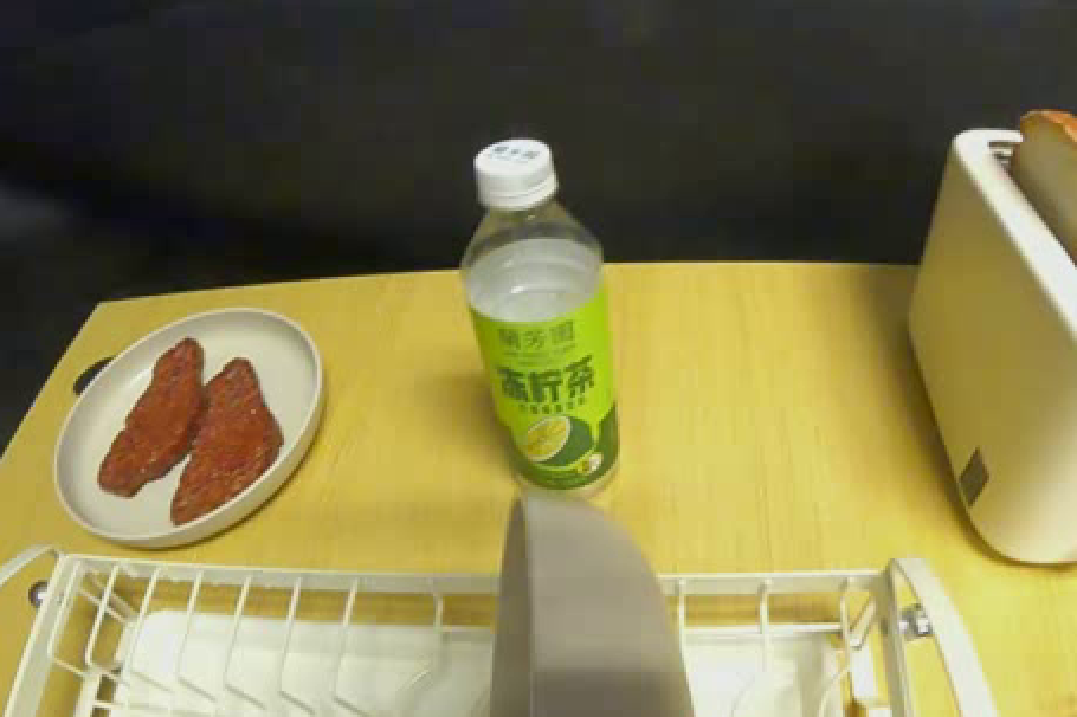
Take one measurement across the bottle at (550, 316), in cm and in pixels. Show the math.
Actual size ≈ 5.3 cm
Opposite edges: (474, 324), (605, 311)
Apparent size = √((605 − 474)² + (324 − 311)²) = 132 px
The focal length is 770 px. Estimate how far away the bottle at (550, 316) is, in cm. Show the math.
Depth = focal length × actual size ÷ apparent size = 770 × 5.3 ÷ 132 = 30.9 cm
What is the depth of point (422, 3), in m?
0.40
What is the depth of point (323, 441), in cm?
43.5
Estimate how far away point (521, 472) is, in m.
0.39
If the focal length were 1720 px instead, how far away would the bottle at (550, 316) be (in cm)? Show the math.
Depth = focal length × actual size ÷ apparent size = 1720 × 5.3 ÷ 132 = 69.1 cm
